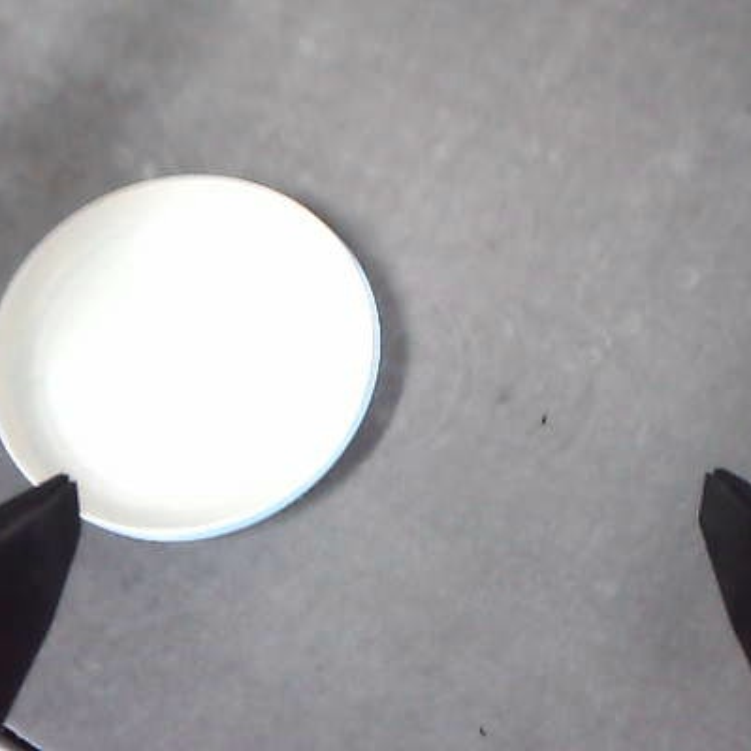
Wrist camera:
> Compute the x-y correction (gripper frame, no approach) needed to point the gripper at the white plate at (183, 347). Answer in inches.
4.6 inches to the left, 5.0 inches down
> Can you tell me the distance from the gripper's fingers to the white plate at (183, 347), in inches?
around 14.7 inches
